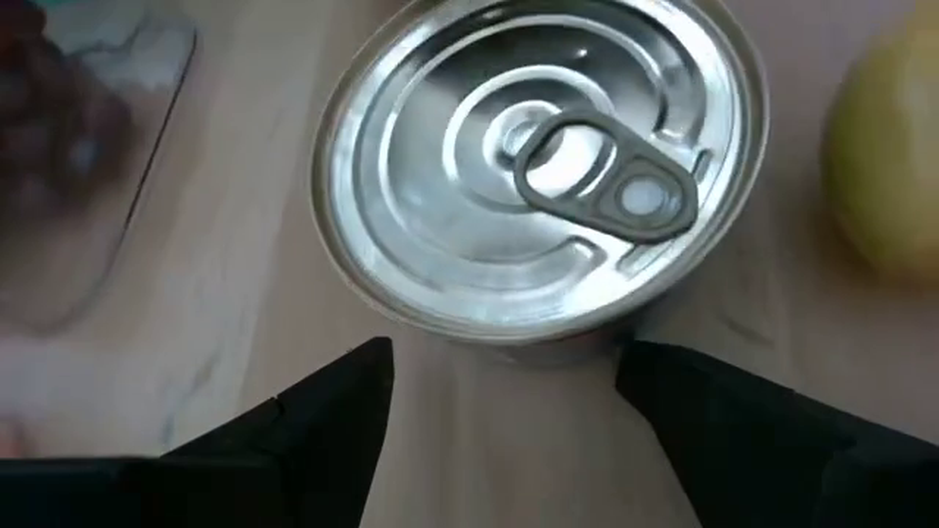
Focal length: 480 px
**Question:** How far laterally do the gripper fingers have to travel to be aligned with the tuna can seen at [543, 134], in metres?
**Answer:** 0.005 meters right

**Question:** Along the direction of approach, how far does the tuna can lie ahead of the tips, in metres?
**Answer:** about 0.007 meters

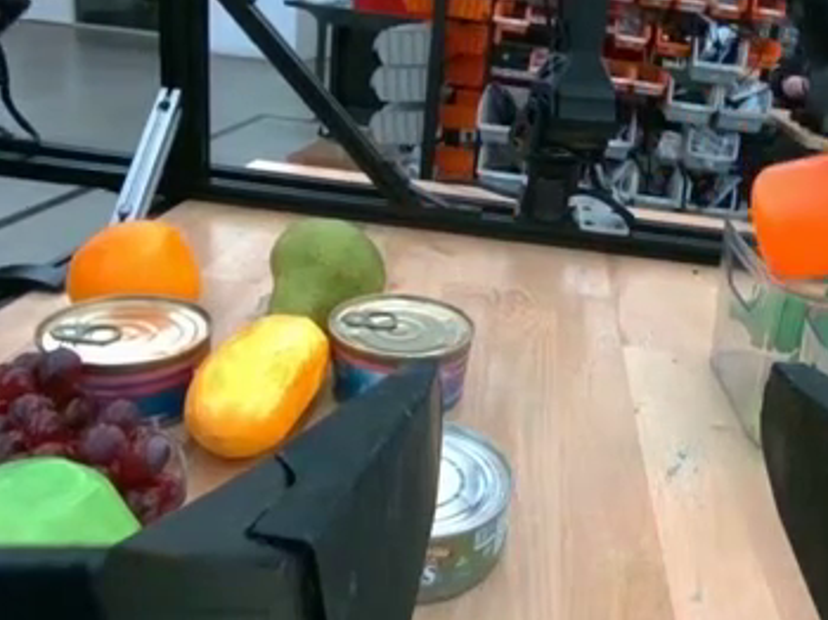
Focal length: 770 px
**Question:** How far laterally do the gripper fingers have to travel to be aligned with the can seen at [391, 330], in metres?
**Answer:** 0.087 meters left

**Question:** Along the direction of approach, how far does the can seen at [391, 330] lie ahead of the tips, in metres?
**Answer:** about 0.305 meters

